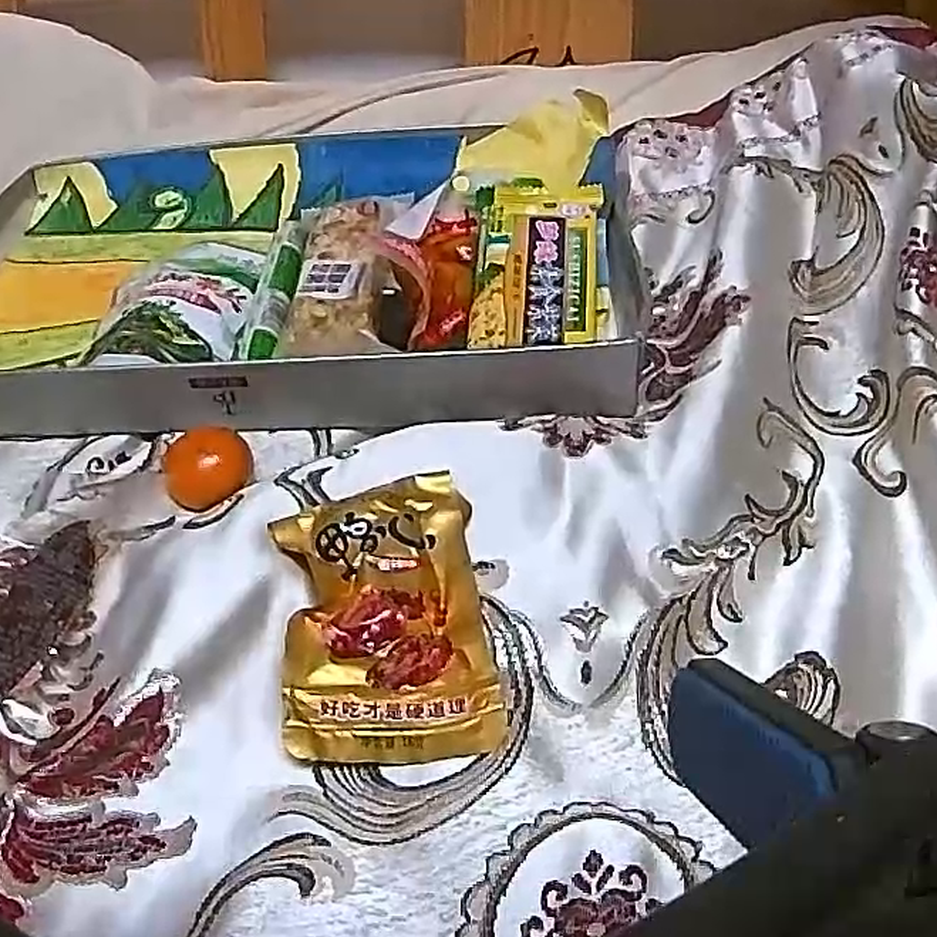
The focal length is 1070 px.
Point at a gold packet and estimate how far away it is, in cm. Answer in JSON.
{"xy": [387, 666], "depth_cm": 30.2}
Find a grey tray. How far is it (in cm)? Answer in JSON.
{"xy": [593, 377], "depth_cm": 40.0}
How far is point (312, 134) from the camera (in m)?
0.625
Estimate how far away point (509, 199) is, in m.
0.466
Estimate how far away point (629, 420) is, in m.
0.396
